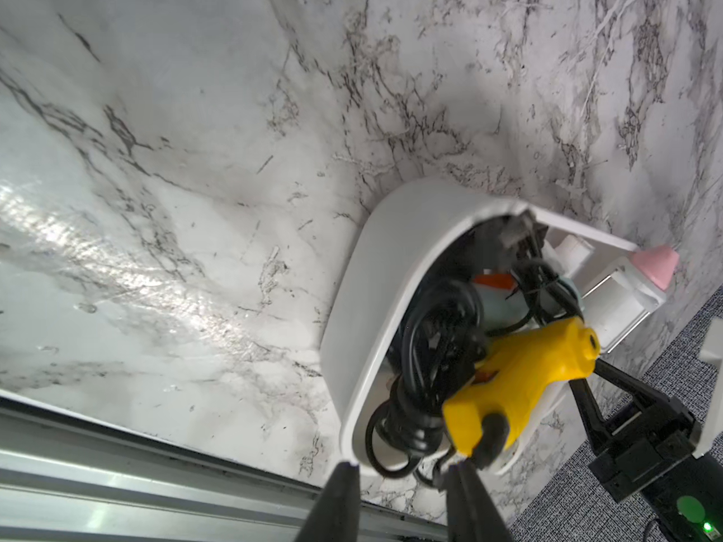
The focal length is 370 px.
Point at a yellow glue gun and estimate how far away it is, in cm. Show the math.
Position in the image: (548, 354)
Edge pixels: (450, 438), (582, 321)
Size in pixels = √((582 - 450)² + (438 - 321)²) = 176 px
Actual size ≈ 8.5 cm
Depth = focal length · actual size / size in pixels = 370 · 8.5 / 176 = 17.9 cm
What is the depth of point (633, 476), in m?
0.253
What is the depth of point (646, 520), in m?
0.659
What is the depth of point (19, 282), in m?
0.137
